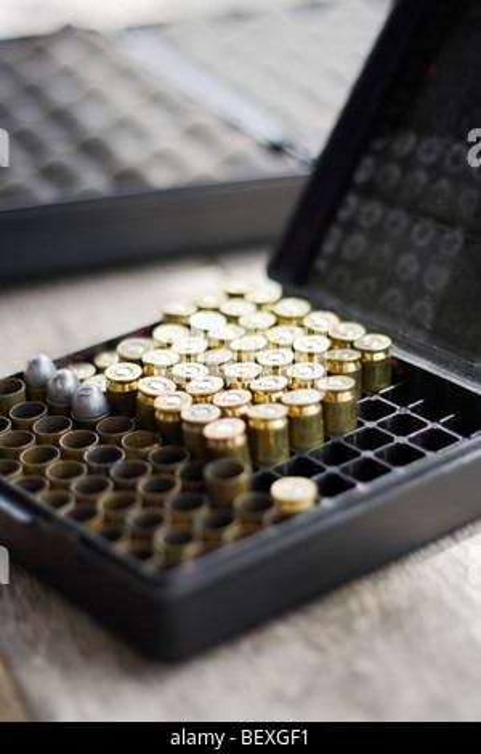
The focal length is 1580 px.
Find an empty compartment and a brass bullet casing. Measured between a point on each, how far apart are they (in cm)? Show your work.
Empty compartment: at (435, 440), depth ≈ 47.8 cm
Brass bullet casing: at (305, 419), depth ≈ 47.0 cm
Difference across the image ≈ 4.0 cm
Depth difference = 47.8 − 47.0 = 0.8 cm
Distance = √(difference across the image² + depth difference²) = √(4.0² + 0.8²) = 4.1 cm
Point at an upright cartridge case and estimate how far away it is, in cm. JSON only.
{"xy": [268, 433], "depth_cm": 46.2}
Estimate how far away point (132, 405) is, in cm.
49.6
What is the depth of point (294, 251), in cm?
57.8
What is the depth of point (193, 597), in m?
0.403
